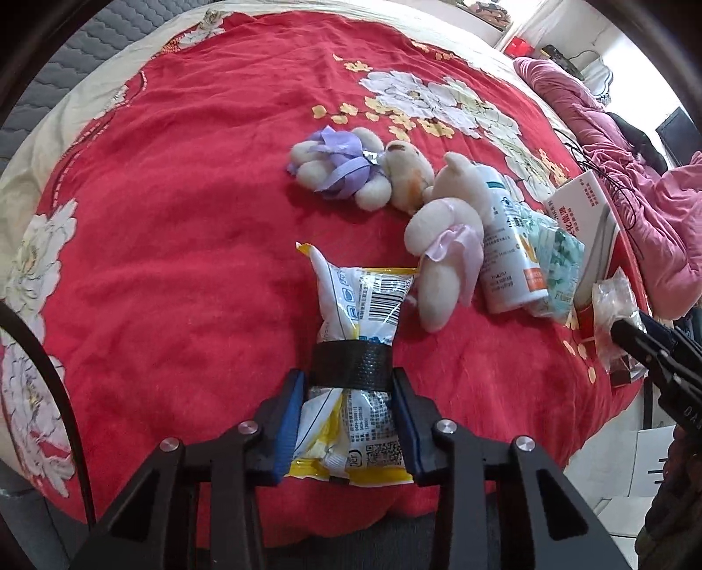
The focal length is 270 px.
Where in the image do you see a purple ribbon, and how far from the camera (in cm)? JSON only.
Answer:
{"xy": [351, 169], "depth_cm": 13.8}

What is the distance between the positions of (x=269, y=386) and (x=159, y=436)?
0.214 ft

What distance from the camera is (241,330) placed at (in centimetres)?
12.3

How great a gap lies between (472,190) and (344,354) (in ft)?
0.36

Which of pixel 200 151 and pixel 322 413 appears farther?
pixel 200 151

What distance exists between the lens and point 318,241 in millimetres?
148

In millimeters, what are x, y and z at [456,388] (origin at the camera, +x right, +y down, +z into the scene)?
(60, 45, 135)

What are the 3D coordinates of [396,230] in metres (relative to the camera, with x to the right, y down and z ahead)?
(0.031, -0.049, 0.166)

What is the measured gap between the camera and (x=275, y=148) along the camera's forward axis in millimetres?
166

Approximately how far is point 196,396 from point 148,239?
9.5 centimetres

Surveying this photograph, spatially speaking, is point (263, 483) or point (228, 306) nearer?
point (263, 483)

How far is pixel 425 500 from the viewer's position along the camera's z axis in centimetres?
11.8

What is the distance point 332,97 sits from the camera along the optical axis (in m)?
0.21

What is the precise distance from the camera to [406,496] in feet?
0.38

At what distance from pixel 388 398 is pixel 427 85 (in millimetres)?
412

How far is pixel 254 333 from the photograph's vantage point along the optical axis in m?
0.12

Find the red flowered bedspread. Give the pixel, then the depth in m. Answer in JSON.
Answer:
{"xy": [184, 228], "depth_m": 0.130}

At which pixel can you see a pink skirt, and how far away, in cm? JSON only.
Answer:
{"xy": [469, 252], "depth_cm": 11.1}

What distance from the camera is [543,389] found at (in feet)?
0.51

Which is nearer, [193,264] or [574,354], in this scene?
[193,264]

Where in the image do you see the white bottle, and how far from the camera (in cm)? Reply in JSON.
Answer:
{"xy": [504, 249], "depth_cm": 15.4}
